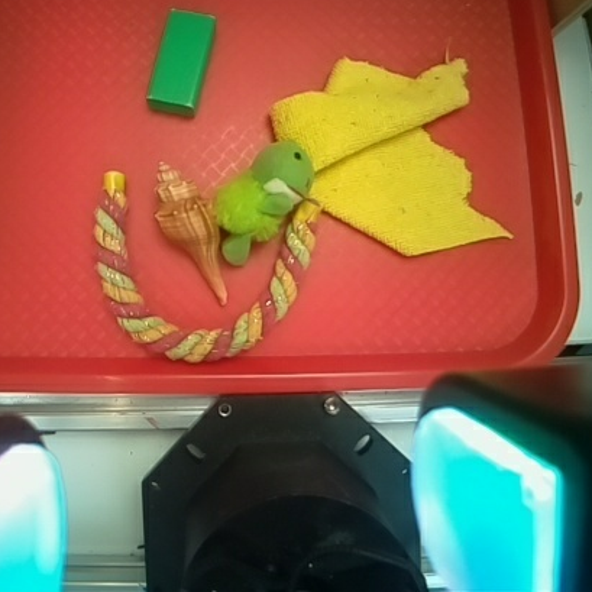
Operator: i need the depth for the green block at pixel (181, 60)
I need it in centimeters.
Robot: That's 29.2 centimeters.
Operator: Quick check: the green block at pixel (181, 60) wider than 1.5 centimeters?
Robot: yes
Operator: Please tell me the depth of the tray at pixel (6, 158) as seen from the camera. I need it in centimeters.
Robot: 29.3 centimeters, roughly.
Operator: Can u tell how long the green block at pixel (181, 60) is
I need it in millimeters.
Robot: around 68 millimeters
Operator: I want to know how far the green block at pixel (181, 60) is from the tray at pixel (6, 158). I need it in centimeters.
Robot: My estimate is 12.5 centimeters.
